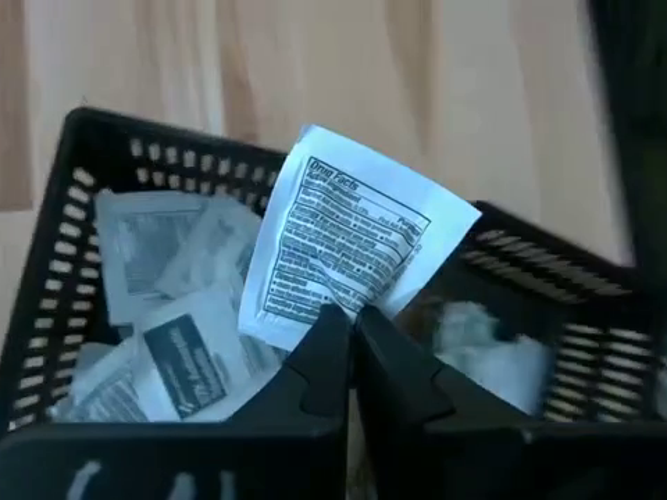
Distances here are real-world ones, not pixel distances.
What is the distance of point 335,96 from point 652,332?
0.194 meters

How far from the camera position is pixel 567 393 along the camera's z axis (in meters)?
0.239

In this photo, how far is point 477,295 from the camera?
0.245 m

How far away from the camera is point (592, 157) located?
28.4 cm

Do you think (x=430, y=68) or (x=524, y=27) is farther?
(x=524, y=27)

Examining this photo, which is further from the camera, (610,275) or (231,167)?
(610,275)

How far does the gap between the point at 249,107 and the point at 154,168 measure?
2.77 inches

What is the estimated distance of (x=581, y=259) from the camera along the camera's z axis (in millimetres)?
209

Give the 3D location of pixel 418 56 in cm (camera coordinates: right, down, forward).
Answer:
(4.8, -11.0, 25.8)

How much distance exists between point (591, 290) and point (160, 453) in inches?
9.56

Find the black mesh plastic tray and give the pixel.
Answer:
(72,209)

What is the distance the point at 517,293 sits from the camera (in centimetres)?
25.0

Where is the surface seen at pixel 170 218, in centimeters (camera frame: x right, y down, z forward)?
(-6.9, -1.3, 18.6)

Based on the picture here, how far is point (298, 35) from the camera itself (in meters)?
0.239

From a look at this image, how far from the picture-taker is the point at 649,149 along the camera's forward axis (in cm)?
31.9

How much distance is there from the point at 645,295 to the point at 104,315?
9.76 inches

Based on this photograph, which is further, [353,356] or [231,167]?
[231,167]

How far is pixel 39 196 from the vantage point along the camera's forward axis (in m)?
0.197
